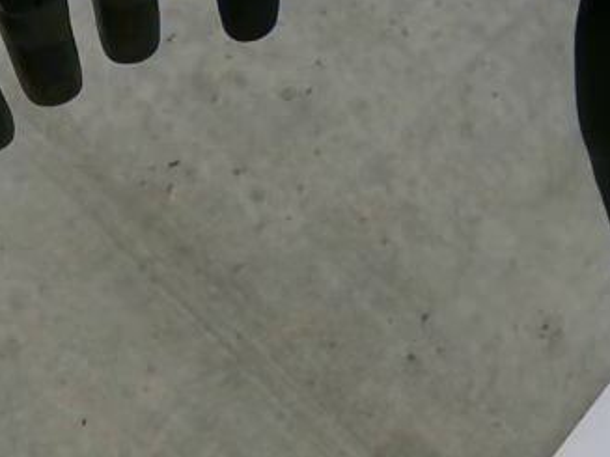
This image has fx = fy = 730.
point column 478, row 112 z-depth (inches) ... 29.2
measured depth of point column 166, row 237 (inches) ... 25.1
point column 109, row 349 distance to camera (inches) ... 23.5
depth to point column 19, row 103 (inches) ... 25.6
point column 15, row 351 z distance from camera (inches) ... 22.9
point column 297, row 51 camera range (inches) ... 28.5
